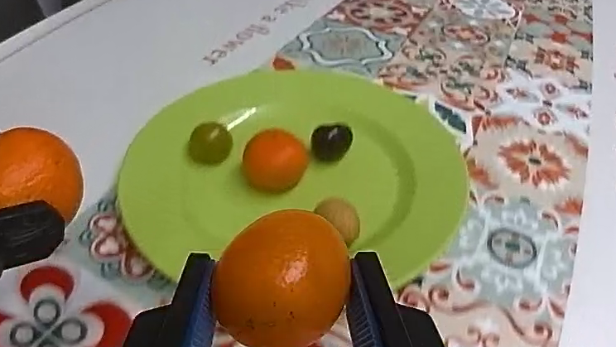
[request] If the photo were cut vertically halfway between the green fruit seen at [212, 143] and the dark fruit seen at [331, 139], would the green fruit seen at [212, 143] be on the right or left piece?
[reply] left
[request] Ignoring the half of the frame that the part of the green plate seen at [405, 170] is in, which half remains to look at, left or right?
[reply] left
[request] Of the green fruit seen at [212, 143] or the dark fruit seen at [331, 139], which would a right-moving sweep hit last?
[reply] the dark fruit
